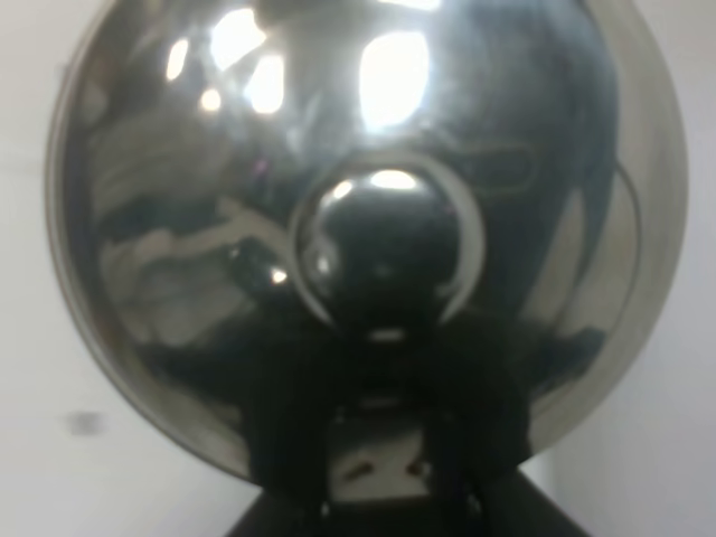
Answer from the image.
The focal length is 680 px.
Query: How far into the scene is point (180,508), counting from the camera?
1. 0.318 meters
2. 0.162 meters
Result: 1
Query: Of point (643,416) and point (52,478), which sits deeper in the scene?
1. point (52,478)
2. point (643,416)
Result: 2
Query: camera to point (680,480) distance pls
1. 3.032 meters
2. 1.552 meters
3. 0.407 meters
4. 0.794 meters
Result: 3
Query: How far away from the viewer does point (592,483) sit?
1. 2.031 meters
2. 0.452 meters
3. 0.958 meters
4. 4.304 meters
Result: 2
